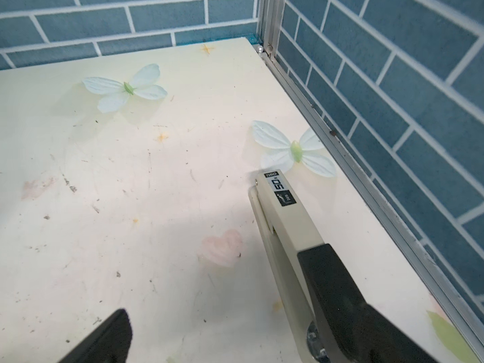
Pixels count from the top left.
Input: How far in front of the end effector tip, along its axis, is the beige stapler seen at <281, 221>? I need it in cm. Digits only.
Output: 8.2
Input: Sighting down the gripper, is the beige stapler seen at <281, 221> within 5 cm of that line? Write 1 for yes and 0 for no.
Output: 1
